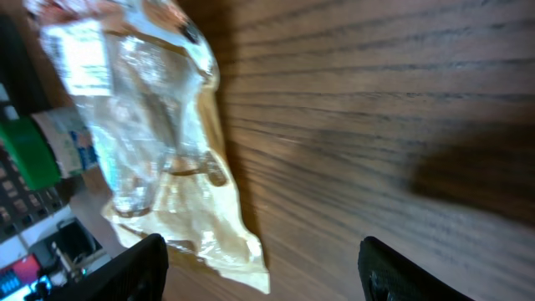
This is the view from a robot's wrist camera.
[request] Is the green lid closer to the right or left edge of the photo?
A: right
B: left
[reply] B
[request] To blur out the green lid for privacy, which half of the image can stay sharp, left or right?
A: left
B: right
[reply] B
